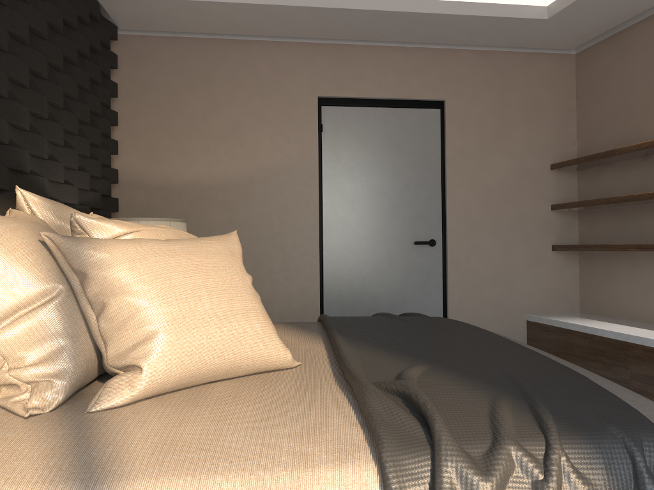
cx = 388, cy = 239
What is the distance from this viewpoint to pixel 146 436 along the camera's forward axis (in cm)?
103

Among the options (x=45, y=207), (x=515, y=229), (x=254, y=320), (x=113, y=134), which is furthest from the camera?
(x=515, y=229)

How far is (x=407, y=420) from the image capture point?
1067mm

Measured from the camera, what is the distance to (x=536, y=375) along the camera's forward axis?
1.37 metres

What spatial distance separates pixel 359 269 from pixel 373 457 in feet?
11.0

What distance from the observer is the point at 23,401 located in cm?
113

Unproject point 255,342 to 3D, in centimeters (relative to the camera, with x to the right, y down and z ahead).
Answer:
(-32, 25, 136)

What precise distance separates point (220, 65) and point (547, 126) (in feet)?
8.48

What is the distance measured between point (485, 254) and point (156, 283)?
3436 millimetres

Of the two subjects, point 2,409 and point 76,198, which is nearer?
point 2,409

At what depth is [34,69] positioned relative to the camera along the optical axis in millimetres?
2663

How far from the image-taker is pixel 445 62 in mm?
4431

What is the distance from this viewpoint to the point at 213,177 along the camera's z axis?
4.15 m

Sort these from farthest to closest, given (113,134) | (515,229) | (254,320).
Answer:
(515,229) > (113,134) > (254,320)

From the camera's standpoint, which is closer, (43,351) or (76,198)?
(43,351)

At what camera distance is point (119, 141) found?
4.05 m

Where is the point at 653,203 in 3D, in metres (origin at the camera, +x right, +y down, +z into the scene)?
(1.80, -0.25, 3.83)

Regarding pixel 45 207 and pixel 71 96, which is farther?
pixel 71 96

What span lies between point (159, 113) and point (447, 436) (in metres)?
3.79

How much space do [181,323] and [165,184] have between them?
3.14 meters

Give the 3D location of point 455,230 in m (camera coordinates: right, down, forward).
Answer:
(0.53, -0.07, 4.42)

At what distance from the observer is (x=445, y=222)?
4.45m

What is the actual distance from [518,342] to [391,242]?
243 cm
